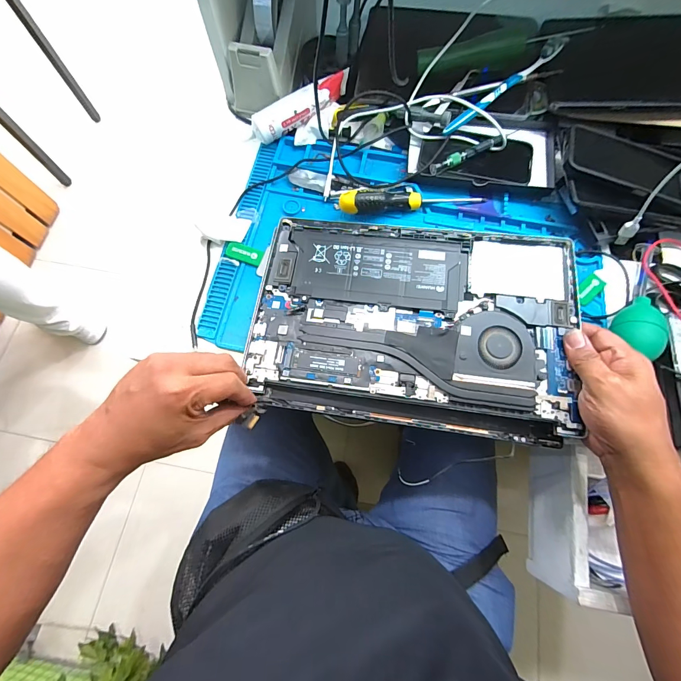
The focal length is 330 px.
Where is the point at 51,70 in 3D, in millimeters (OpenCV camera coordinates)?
(-1039, -971, 1192)

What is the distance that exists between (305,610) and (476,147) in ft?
1.778

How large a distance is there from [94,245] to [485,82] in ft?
5.420

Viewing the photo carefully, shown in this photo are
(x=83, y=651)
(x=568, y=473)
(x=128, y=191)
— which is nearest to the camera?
(x=568, y=473)

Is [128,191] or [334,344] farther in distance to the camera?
[128,191]

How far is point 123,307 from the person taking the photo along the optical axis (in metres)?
1.211

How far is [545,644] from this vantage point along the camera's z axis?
94.0cm

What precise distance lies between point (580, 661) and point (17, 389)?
188.5cm

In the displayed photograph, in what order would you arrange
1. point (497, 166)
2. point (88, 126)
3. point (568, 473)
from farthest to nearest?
point (88, 126)
point (497, 166)
point (568, 473)

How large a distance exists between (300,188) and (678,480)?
502 mm

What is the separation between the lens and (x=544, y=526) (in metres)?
0.408

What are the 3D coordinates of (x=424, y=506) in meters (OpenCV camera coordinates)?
(0.122, 0.240, 0.478)

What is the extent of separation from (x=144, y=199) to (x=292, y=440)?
1.647 m

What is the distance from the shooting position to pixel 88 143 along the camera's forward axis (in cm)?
139.8

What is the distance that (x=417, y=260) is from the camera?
394 mm

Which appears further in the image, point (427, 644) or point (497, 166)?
point (497, 166)

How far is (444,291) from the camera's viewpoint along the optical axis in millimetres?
378

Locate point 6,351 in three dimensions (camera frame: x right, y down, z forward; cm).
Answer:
(-119.1, 3.9, 118.2)

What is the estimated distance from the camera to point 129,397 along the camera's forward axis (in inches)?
10.51

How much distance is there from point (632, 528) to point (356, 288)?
1.136 ft

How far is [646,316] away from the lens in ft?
1.200

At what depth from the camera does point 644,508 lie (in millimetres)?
286

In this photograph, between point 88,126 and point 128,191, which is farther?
point 128,191
